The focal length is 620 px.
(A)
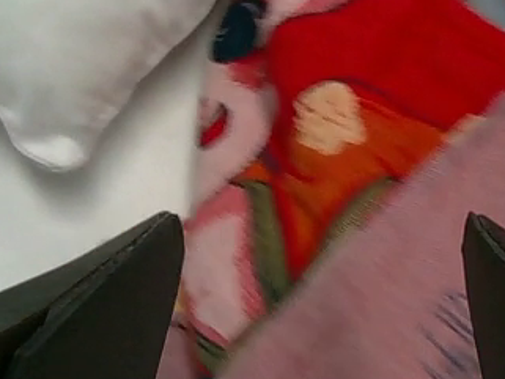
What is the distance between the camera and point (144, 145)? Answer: 38.6 centimetres
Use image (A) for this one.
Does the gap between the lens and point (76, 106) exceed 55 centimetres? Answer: No
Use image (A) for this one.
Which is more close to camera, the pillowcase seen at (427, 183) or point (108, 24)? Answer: The pillowcase seen at (427, 183)
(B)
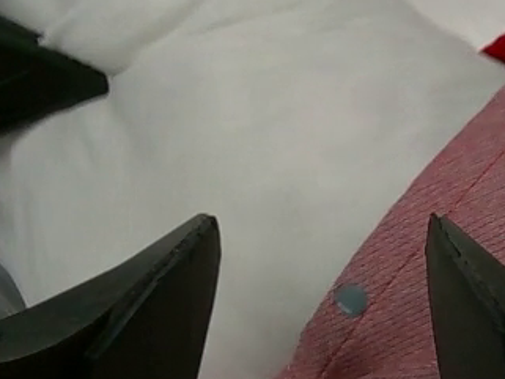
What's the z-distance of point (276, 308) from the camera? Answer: 23.3 centimetres
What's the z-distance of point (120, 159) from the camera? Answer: 28.9 centimetres
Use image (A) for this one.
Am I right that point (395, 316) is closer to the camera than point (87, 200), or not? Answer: Yes
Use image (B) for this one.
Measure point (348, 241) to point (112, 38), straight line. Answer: 15.2 centimetres
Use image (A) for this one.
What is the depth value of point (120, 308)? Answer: 11.4 centimetres
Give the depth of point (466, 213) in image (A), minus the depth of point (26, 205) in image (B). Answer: -6.2 centimetres
